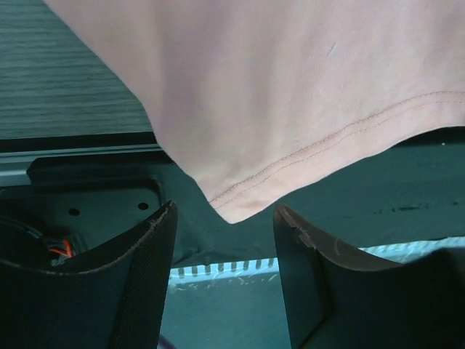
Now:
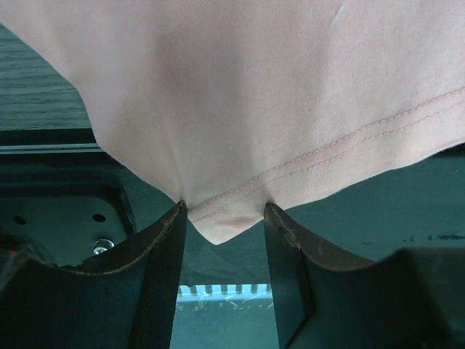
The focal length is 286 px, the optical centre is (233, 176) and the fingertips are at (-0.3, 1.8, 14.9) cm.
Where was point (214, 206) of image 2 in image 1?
[235, 192]
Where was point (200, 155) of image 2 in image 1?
[229, 152]
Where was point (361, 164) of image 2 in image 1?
[345, 154]
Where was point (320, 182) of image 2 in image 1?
[315, 168]
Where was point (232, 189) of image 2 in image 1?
[250, 177]
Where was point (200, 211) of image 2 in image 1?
[224, 198]
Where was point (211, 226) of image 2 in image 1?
[231, 210]
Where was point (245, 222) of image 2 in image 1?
[258, 205]
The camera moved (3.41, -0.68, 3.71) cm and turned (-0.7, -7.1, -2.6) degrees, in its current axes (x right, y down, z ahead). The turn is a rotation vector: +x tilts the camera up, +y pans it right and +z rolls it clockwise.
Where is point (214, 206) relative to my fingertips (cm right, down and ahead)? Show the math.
In image 1: (235, 192)
Lens distortion: small
With the camera's turn undone = (235, 192) rotated by (0.7, 7.1, 2.6) degrees = (270, 189)
Shift in x = 270 - 214 = 56 px
Pixels from centre = 270 - 233 = 37 px
Depth = (focal length * move right - pixels from centre * move ahead) / shift = (286 * 3.41 - 37 * 3.71) / 56 = (975.26 - 137.27) / 56 = 837.99 / 56 = 15.0 cm
Right of the camera = (x - centre x) * depth / focal length = (214 - 233) * 15.0 / 286 = -1.0 cm
Down from the camera = (y - centre y) * depth / focal length = (206 - 176) * 15.0 / 286 = 1.6 cm
From the fingertips = (right, down, depth) - fingertips = (-1.0, 1.6, 15.0) - (-0.3, 1.8, 14.9) = (-0.7, -0.2, 0.1) cm
If I closed now, would that point be between the fingertips? yes
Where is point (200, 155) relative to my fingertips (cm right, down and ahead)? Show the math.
In image 1: (229, 152)
Lens distortion: small
With the camera's turn undone = (229, 152) rotated by (0.7, 7.1, 2.6) degrees = (266, 149)
Shift in x = 266 - 200 = 66 px
Pixels from centre = 266 - 233 = 33 px
Depth = (focal length * move right - pixels from centre * move ahead) / shift = (286 * 3.41 - 33 * 3.71) / 66 = (975.26 - 122.43) / 66 = 852.83 / 66 = 12.9 cm
Right of the camera = (x - centre x) * depth / focal length = (200 - 233) * 12.9 / 286 = -1.5 cm
Down from the camera = (y - centre y) * depth / focal length = (155 - 176) * 12.9 / 286 = -0.9 cm
From the fingertips = (right, down, depth) - fingertips = (-1.5, -0.9, 12.9) - (-0.3, 1.8, 14.9) = (-1.2, -2.7, -2.0) cm
If I closed now, would that point be between the fingertips? no
